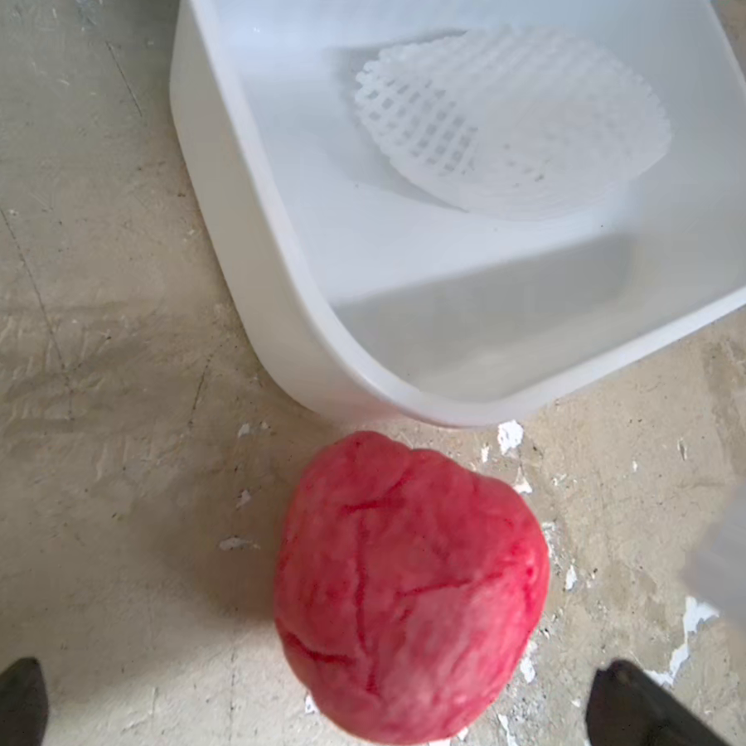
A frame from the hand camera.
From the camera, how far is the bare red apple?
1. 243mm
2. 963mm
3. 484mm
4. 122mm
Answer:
4
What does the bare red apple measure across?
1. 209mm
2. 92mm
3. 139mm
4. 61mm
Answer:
4
